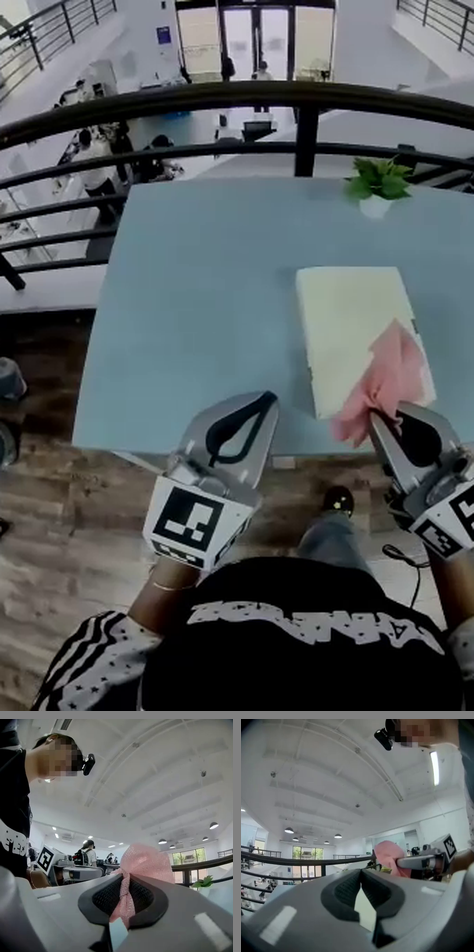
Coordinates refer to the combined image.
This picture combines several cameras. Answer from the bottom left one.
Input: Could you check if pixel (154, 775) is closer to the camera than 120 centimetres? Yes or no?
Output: no
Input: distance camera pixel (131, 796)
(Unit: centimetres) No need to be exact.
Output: 293
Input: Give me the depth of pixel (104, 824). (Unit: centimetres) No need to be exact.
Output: 385
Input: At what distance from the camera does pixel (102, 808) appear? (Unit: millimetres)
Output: 3680
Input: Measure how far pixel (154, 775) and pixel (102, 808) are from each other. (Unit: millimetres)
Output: 2782
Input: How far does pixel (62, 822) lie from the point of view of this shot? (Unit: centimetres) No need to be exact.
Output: 265
